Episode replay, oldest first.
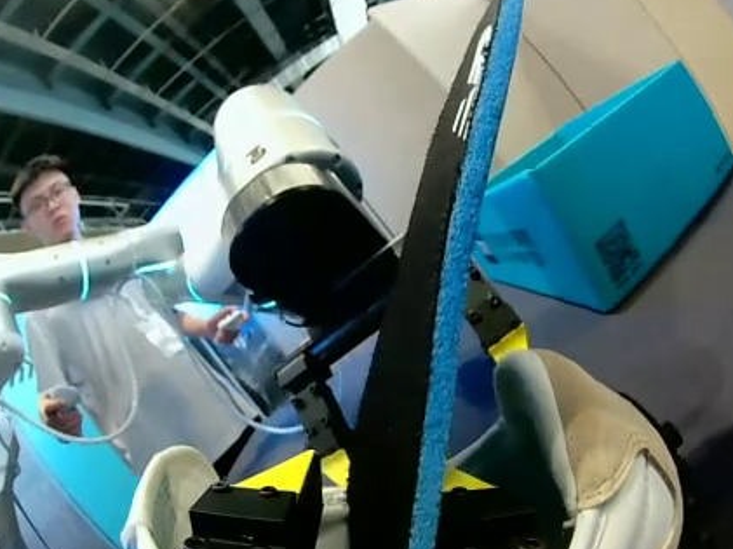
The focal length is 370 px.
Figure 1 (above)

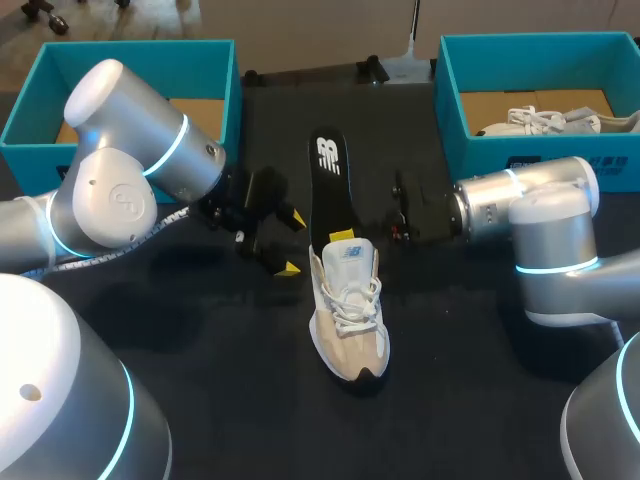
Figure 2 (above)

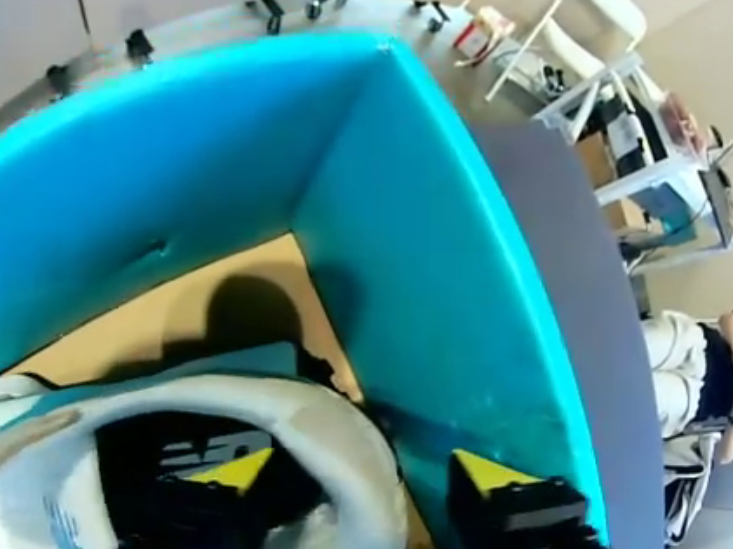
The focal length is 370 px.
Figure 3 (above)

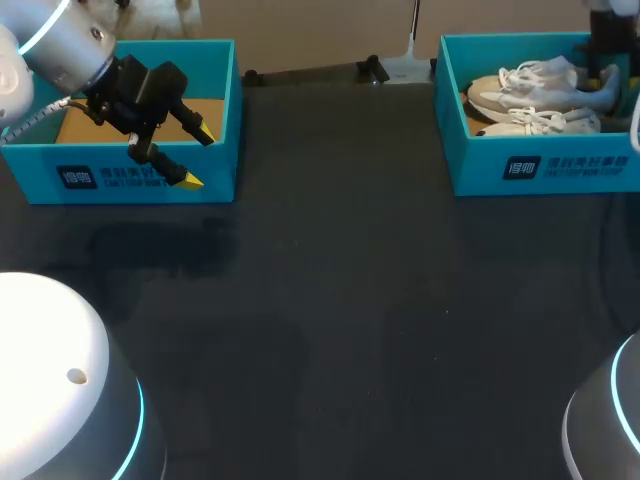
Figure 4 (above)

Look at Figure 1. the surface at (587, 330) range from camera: 1 ft
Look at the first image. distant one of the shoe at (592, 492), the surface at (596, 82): The surface at (596, 82)
